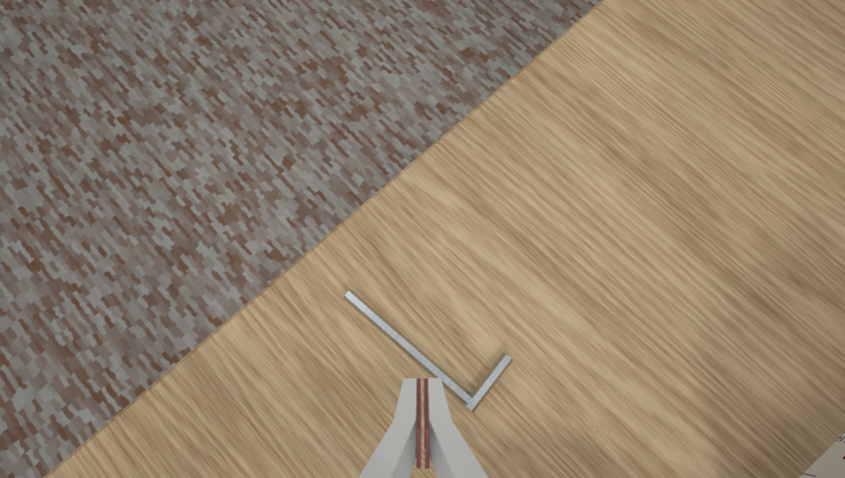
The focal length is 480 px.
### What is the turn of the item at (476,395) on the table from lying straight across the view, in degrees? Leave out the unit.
40

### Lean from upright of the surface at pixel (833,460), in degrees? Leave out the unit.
0

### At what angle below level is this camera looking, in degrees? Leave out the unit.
73

